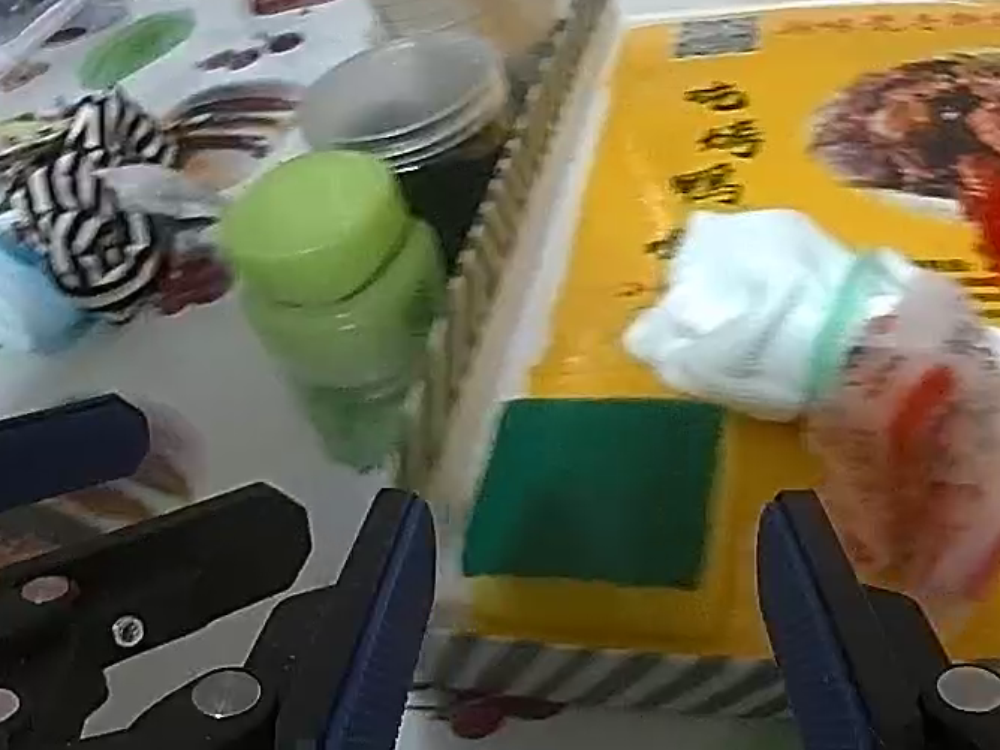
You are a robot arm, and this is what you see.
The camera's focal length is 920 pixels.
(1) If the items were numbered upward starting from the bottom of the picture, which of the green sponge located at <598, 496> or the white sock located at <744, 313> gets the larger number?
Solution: The white sock
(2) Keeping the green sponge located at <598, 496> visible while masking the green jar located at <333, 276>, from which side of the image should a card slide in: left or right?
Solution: Left
